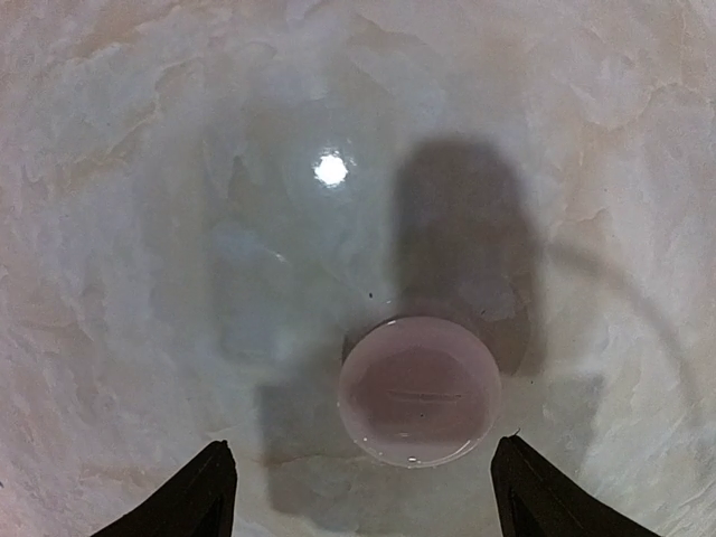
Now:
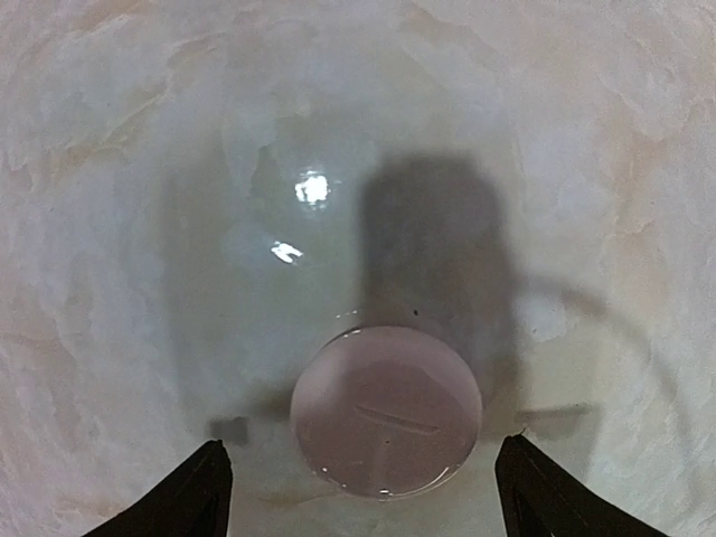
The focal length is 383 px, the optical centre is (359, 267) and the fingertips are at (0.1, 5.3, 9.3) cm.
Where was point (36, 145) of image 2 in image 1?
[49, 160]
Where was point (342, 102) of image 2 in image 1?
[301, 114]
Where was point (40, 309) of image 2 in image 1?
[61, 300]
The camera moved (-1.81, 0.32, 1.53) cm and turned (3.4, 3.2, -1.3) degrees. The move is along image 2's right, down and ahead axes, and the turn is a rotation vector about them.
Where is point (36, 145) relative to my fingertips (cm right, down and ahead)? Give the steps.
Match in image 1: (49, 160)
Lens distortion: large, but it mostly cancels out here
With the camera's turn undone = (49, 160) rotated by (-3.4, -3.2, 1.3) degrees = (20, 172)
Parallax in y = 172 - 145 = 27 px
Pixels from centre = 172 - 267 = -95 px
Depth = (focal length · move down - pixels from centre · move ahead) / parallax = (383 · 0.32 - (-95) · 1.53) / 27 = (122.56 - (-145.35)) / 27 = 267.91 / 27 = 9.9 cm
Right of the camera ≈ -11.8 cm
Down from the camera ≈ -4.4 cm
From the fingertips = (right, down, depth) - fingertips = (-11.8, -4.4, 9.9) - (0.1, 5.3, 9.3) = (-11.9, -9.7, 0.6) cm
Between the fingers? no
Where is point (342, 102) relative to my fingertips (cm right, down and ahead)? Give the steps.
Match in image 1: (301, 114)
Lens distortion: small
With the camera's turn undone = (301, 114) rotated by (-3.4, -3.2, 1.3) degrees = (284, 137)
Parallax in x = 284 - 342 = -58 px
Pixels from centre = 284 - 359 = -75 px
Depth = (focal length · move right - pixels from centre · move ahead) / parallax = (383 · (-1.81) - (-75) · 1.53) / (-58) = (-693.23 - (-114.75)) / (-58) = -578.48 / (-58) = 10.0 cm
Right of the camera ≈ -0.5 cm
Down from the camera ≈ -4.6 cm
From the fingertips = (right, down, depth) - fingertips = (-0.5, -4.6, 10.0) - (0.1, 5.3, 9.3) = (-0.6, -9.9, 0.7) cm
Between the fingers? no
